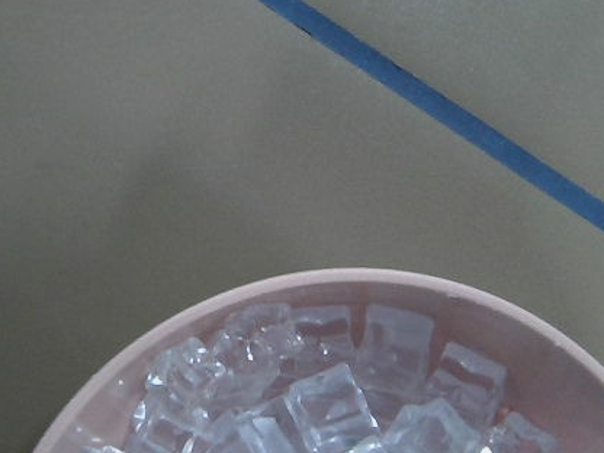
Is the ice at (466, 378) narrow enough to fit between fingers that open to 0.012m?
no

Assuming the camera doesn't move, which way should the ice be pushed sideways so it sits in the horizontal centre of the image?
left

